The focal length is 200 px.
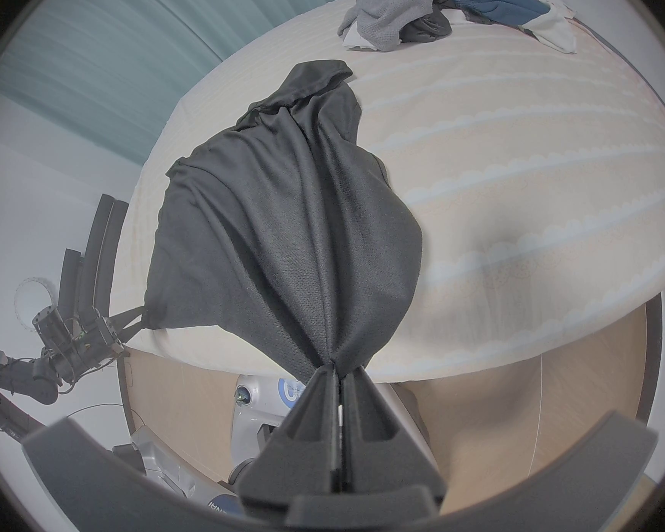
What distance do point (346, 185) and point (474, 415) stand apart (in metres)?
0.676

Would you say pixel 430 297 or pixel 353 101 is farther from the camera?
pixel 353 101

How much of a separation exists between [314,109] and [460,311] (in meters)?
0.307

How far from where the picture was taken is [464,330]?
0.139 metres

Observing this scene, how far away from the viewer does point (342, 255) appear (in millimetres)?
167

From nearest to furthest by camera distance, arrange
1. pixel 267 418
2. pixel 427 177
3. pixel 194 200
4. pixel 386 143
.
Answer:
pixel 427 177
pixel 386 143
pixel 194 200
pixel 267 418

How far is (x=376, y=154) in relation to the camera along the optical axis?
198mm

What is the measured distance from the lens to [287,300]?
190 mm

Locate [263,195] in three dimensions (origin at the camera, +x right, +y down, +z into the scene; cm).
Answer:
(-8.9, -9.0, 23.7)

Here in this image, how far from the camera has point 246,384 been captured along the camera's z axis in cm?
40.2

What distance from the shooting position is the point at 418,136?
0.183m

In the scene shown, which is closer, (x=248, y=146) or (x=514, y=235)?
(x=514, y=235)

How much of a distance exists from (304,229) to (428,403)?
1.946 ft

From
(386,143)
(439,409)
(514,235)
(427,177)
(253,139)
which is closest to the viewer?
(514,235)

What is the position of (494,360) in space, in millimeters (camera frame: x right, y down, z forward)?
(142, 83, 132)

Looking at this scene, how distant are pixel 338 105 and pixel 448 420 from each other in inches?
30.33

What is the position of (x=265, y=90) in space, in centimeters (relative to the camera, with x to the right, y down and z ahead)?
(-15.0, -38.9, 33.5)

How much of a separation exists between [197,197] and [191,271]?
0.448 feet

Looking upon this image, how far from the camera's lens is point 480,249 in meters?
0.143

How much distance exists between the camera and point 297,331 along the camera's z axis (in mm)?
170

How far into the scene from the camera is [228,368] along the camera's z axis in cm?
23.8

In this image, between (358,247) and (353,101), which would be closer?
(358,247)

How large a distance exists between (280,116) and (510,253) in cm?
34.0
